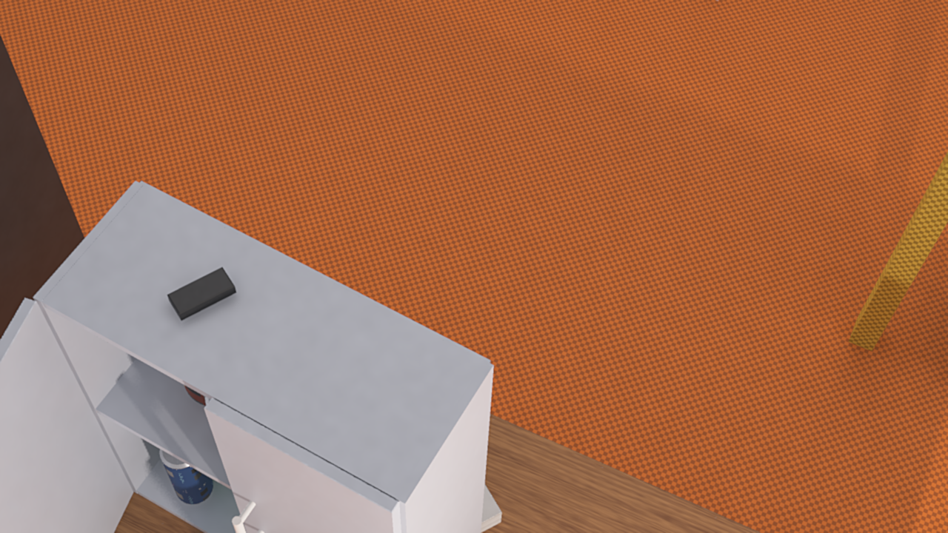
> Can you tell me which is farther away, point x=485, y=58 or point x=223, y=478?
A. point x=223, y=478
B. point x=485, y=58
B
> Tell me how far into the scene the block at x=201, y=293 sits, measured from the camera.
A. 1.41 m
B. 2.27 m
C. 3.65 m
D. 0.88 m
A
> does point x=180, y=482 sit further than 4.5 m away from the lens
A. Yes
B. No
B
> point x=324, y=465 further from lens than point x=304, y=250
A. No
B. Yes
A
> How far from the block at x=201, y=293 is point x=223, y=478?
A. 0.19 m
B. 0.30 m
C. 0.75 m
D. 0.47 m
B
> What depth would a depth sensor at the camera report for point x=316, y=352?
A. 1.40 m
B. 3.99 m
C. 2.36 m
A
